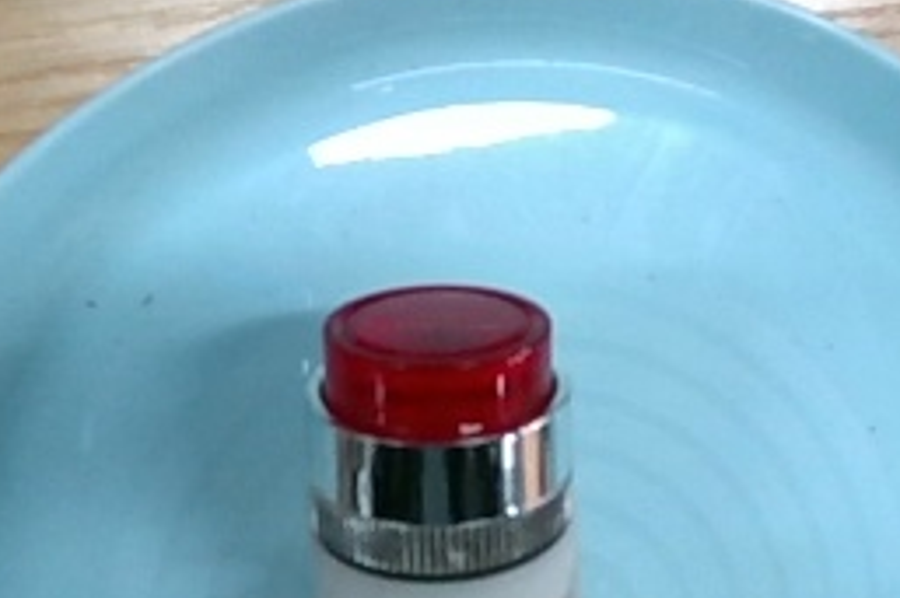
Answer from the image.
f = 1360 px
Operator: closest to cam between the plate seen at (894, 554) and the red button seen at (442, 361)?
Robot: Of the two, the plate seen at (894, 554) and the red button seen at (442, 361), the one nearest the camera is the red button.
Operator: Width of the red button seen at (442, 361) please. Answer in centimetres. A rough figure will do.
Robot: To fit around the red button seen at (442, 361), the fingers should spread 2 cm.
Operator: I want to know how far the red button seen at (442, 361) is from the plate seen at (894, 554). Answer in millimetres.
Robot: The distance of the red button seen at (442, 361) from the plate seen at (894, 554) is about 99 mm.
